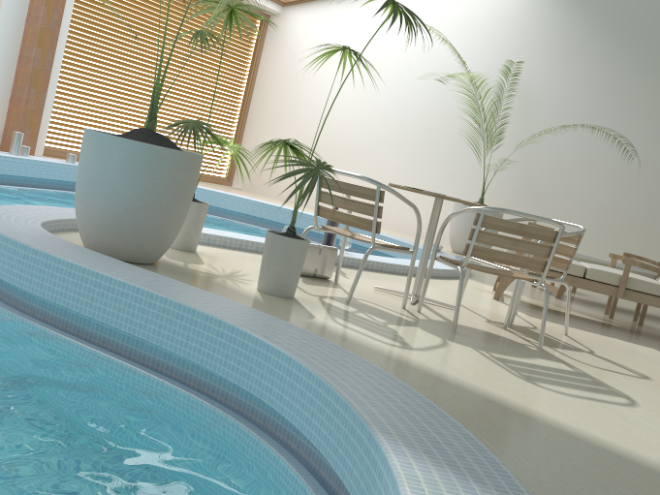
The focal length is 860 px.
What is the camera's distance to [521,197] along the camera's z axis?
1212cm

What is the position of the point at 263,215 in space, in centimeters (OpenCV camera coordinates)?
(-88, -42, 1129)

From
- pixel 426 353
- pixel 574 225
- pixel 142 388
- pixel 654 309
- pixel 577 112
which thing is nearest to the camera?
pixel 142 388

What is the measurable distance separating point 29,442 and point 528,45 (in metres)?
10.9

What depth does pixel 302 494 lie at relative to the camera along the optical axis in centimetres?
266

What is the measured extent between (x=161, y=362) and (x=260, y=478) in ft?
3.42

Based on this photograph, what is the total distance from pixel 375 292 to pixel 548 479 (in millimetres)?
3204

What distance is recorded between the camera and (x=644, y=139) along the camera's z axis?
11.3 meters

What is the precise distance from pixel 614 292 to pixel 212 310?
14.2ft

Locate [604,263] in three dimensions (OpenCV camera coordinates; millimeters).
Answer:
(2602, 154, 8344)

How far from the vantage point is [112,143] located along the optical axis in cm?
433

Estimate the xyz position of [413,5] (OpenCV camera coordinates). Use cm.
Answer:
(127, -370, 1312)

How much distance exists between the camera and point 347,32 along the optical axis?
45.0 feet

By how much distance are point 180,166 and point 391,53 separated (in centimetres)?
936

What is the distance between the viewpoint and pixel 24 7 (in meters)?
10.2

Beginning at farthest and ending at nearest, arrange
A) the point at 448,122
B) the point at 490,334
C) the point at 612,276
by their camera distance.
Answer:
the point at 448,122, the point at 612,276, the point at 490,334

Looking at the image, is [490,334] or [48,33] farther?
[48,33]

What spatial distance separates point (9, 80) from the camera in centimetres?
1030

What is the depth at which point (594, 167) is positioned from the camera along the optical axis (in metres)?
11.6

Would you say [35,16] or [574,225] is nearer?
[574,225]

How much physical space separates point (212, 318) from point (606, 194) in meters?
9.22

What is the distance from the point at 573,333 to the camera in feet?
19.7
